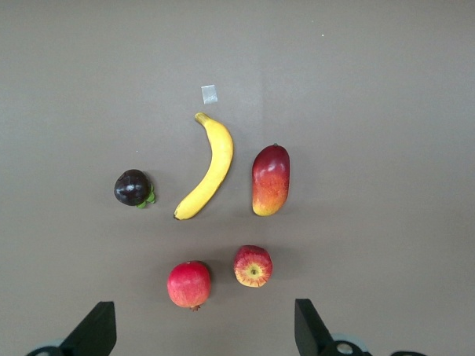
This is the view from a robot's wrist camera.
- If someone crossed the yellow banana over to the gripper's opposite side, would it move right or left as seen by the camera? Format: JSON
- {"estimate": "right"}
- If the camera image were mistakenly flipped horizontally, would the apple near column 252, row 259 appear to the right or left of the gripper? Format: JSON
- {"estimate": "left"}
